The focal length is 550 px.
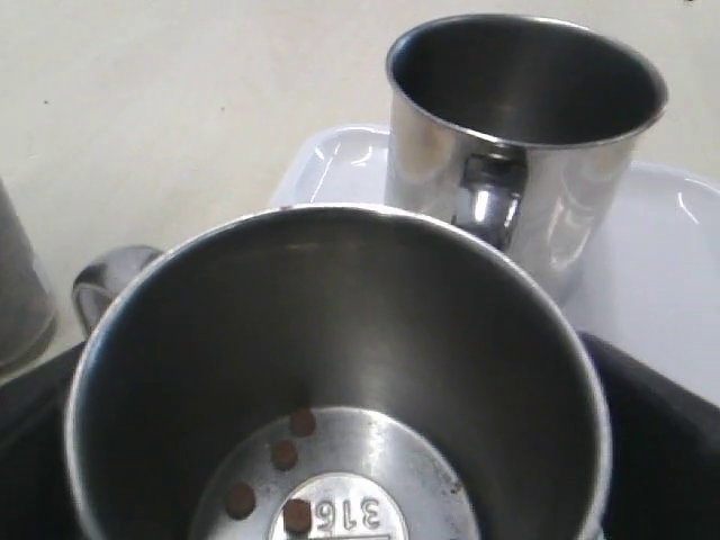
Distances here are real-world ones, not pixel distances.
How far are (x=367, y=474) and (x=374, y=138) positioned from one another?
18.8cm

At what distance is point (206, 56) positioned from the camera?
341 millimetres

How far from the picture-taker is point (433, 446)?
115 mm

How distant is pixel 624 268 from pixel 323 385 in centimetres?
14.9

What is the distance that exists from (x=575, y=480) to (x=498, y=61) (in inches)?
6.37

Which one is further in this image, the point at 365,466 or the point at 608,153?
the point at 608,153

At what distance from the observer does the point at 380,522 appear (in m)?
0.105

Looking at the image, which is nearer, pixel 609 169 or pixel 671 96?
pixel 609 169

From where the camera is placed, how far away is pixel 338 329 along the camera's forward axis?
11.4cm

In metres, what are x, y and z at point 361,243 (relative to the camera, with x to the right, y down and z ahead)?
(0.001, 0.000, 0.103)

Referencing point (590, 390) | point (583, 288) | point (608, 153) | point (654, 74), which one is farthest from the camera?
point (583, 288)

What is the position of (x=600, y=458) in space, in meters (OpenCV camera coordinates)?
(0.032, 0.028, 0.074)

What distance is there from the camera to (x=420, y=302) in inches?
4.19

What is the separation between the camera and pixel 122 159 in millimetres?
262

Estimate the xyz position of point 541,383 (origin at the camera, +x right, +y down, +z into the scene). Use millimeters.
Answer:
(30, 23, 91)

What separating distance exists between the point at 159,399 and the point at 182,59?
0.946 feet

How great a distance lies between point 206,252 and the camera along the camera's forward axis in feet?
0.315

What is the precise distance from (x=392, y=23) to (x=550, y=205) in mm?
269

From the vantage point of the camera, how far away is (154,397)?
95 millimetres

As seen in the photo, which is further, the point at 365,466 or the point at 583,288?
the point at 583,288

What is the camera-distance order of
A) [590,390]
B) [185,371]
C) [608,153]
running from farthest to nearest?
[608,153] > [185,371] > [590,390]

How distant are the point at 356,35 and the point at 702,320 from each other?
26.6 cm

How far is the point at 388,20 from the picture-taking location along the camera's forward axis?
384 mm
